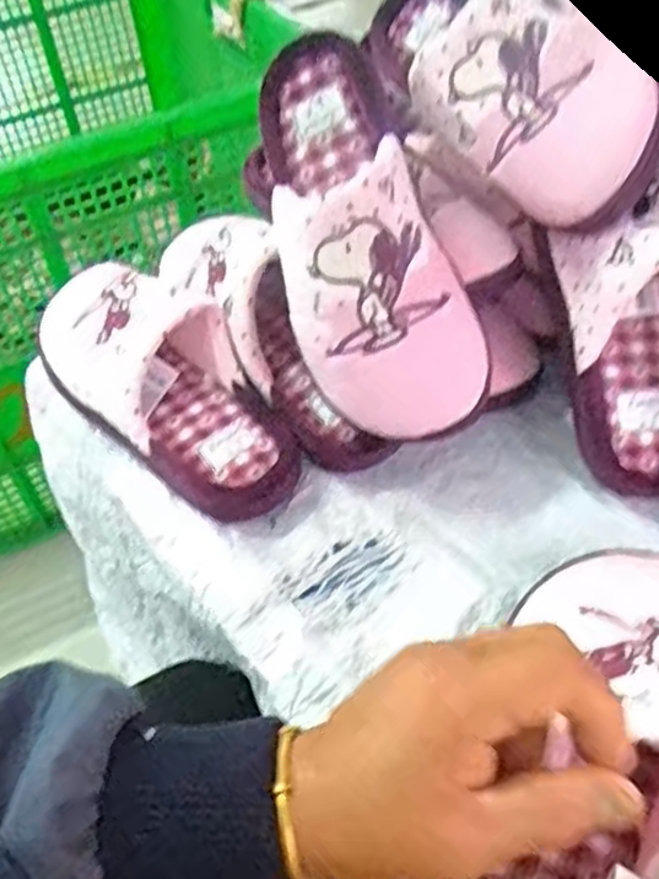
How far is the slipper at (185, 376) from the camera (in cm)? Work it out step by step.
Opposite edges: (61, 287), (296, 487)
Actual span across the line of sight ≈ 19.7 cm
Apparent span = √((296 - 61)² + (487 - 287)²) = 309 px
Focal length ≈ 810 px
Depth = focal length · actual span / apparent span = 810 · 19.7 / 309 = 51.6 cm
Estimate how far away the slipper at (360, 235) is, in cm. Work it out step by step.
Opposite edges: (280, 51), (446, 432)
Actual span across the line of sight ≈ 23.4 cm
Apparent span = √((446 - 280)² + (432 - 51)²) = 416 px
Depth = focal length · actual span / apparent span = 810 · 23.4 / 416 = 45.6 cm
